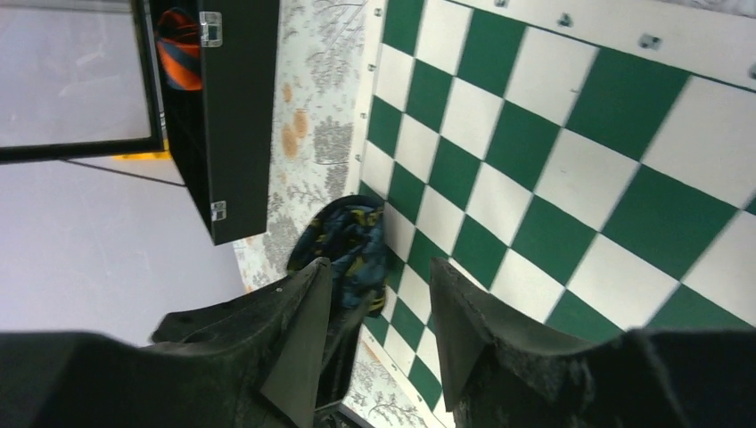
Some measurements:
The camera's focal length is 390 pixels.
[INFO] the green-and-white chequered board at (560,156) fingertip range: 11 cm
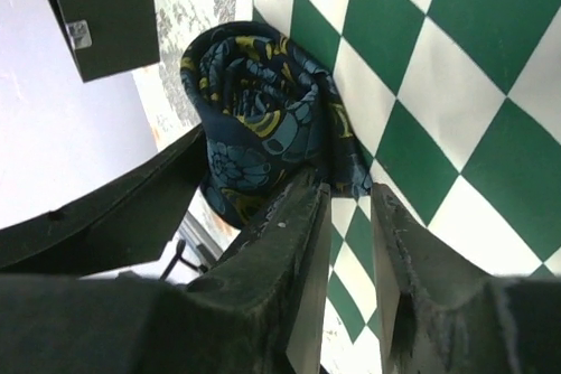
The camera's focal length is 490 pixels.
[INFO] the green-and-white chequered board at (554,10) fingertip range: 8 cm
